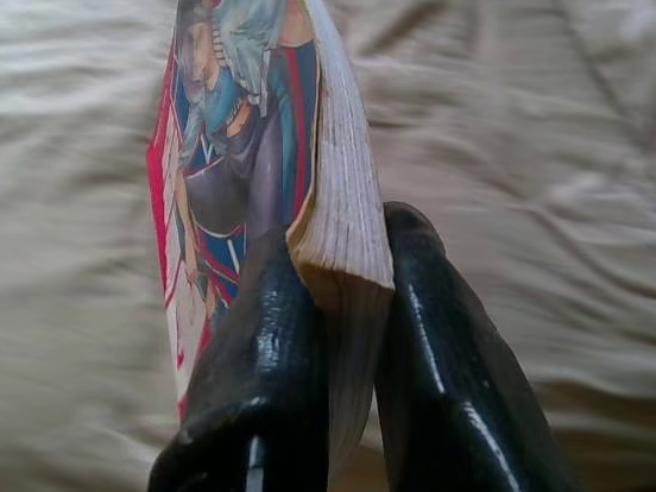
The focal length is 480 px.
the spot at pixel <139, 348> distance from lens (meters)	0.31
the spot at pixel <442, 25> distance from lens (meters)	0.44
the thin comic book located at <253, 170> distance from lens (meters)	0.12
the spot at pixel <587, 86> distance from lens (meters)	0.40
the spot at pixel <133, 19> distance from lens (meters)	0.42
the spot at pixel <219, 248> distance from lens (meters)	0.15
